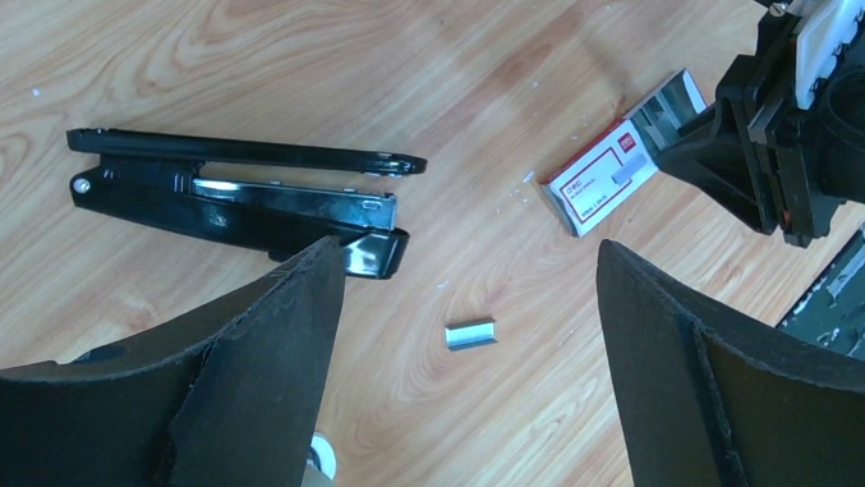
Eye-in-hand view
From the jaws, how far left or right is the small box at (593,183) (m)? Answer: Right: 0.071 m.
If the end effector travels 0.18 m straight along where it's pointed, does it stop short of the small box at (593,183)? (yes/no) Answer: No.
